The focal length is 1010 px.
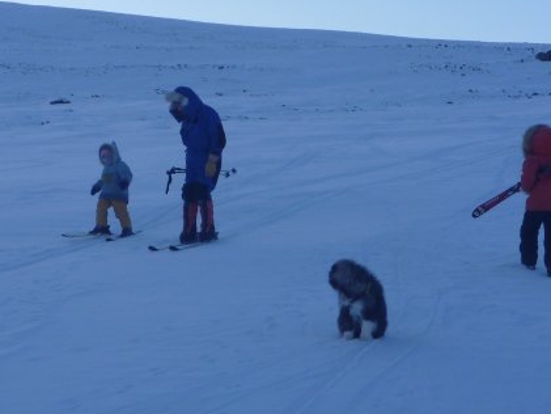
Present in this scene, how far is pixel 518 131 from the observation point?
20907 mm

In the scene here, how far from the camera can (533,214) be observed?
8.94 metres

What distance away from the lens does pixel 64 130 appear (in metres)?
22.4

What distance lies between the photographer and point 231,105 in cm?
2760

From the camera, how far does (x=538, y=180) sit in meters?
8.89

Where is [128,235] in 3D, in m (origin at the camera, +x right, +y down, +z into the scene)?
(-1.67, 0.32, 11.40)

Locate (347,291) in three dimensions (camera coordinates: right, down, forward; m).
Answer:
(0.47, 0.55, 6.56)

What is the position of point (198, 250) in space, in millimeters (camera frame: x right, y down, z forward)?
(-799, 454, 10381)

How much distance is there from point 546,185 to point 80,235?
513 centimetres

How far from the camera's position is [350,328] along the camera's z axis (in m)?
6.63

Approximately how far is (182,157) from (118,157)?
6.45 m

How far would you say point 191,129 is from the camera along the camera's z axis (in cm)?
1067

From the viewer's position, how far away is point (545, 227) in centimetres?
894

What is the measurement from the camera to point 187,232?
1075 centimetres
